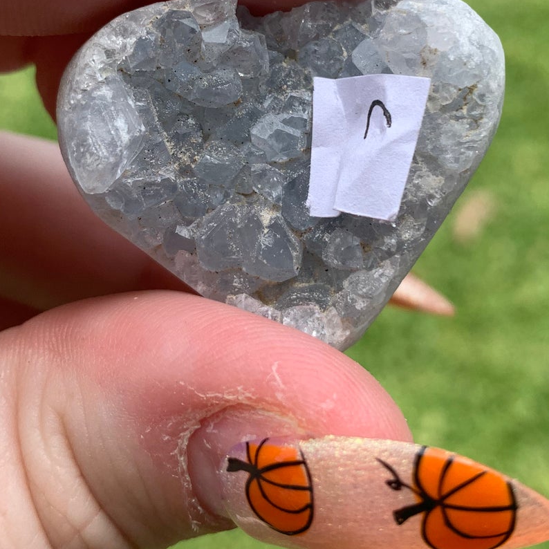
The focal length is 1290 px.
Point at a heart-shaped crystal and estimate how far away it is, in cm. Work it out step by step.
Pixel: (246, 144)
Edges: (66, 152), (494, 132)
Span in pixels = sqrt((494 - 66)^2 + (152 - 132)^2) = 428 px
Actual span: about 4.3 cm
Depth = focal length * actual span / span in pixels = 1290 * 4.3 / 428 = 13.0 cm
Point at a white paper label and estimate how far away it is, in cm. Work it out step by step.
Pixel: (363, 142)
Edges: (340, 213), (386, 76)
Span in pixels = sqrt((386 - 340)^2 + (213 - 76)^2) = 145 px
Actual span: about 1.4 cm
Depth = focal length * actual span / span in pixels = 1290 * 1.4 / 145 = 12.5 cm
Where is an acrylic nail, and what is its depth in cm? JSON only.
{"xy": [380, 501], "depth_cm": 11.0}
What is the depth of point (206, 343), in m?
0.117
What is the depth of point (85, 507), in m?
0.119
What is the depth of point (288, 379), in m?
0.114
